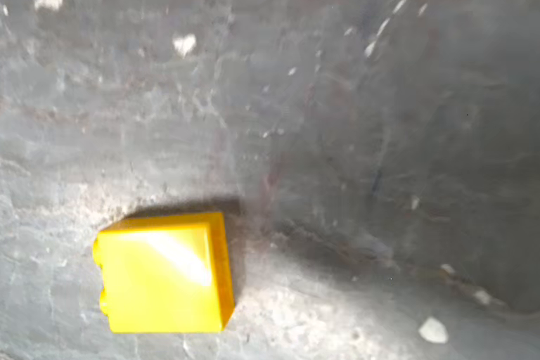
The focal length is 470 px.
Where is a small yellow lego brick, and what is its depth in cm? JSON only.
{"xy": [162, 258], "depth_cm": 14.5}
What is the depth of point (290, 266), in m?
0.152
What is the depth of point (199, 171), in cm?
15.7
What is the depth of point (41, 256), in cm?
17.7
